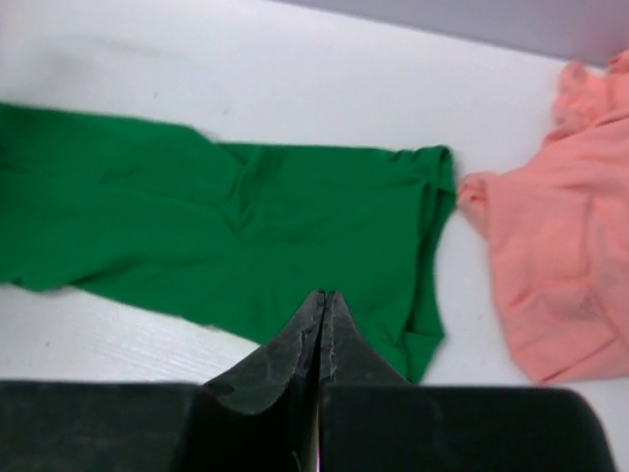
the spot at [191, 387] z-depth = 3 centimetres
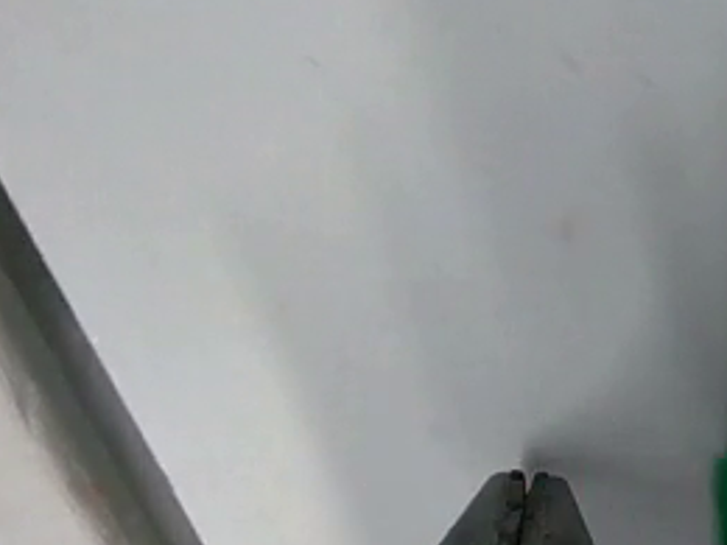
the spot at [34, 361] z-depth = 17 centimetres
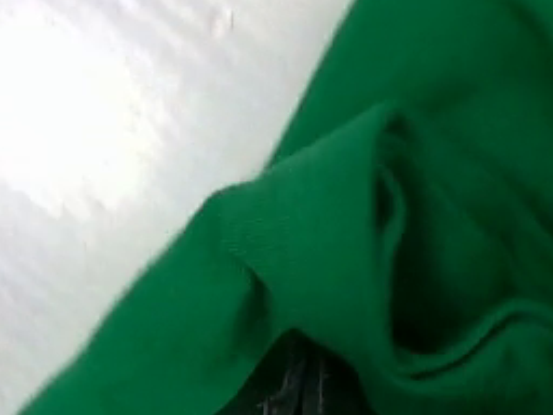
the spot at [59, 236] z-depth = 16 centimetres
